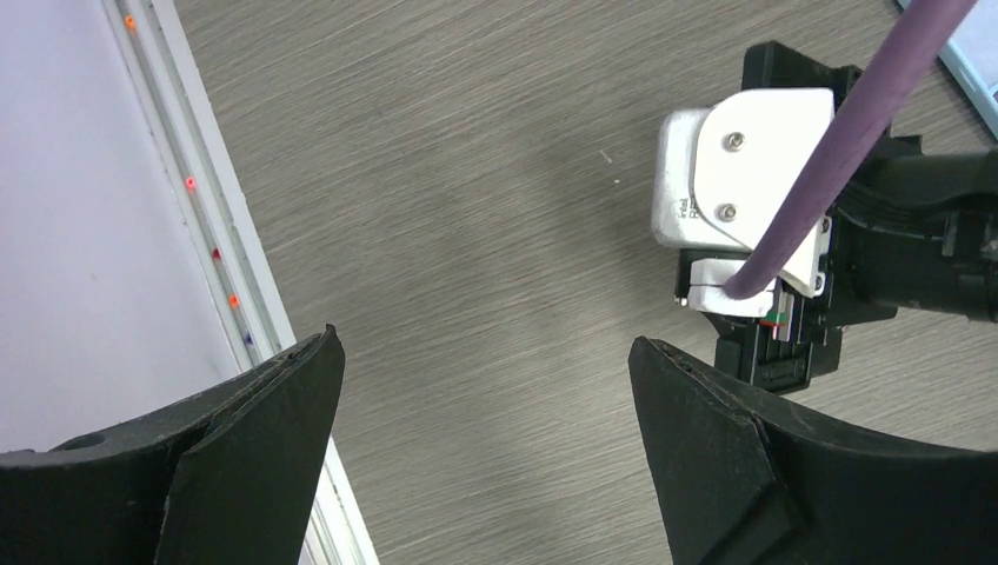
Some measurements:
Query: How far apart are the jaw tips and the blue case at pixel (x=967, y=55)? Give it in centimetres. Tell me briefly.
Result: 35.0 cm in a straight line.
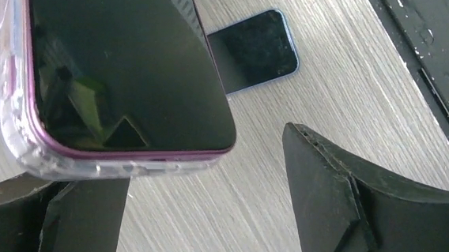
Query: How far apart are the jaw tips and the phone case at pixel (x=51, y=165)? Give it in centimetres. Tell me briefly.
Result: 8.2 cm in a straight line.
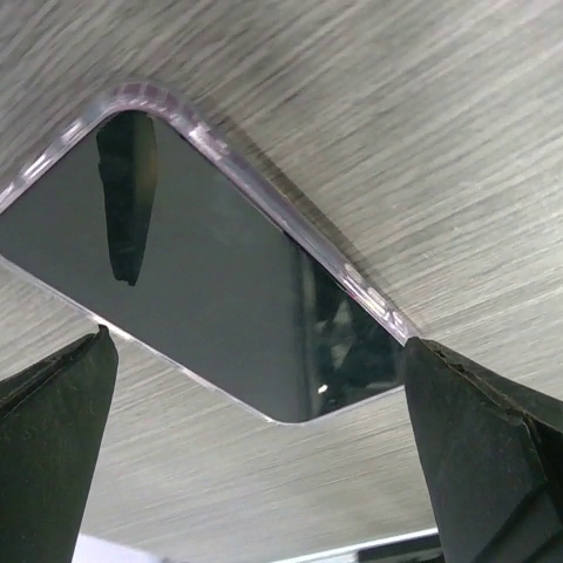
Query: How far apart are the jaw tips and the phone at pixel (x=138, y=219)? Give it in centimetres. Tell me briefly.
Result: 5.0 cm in a straight line.
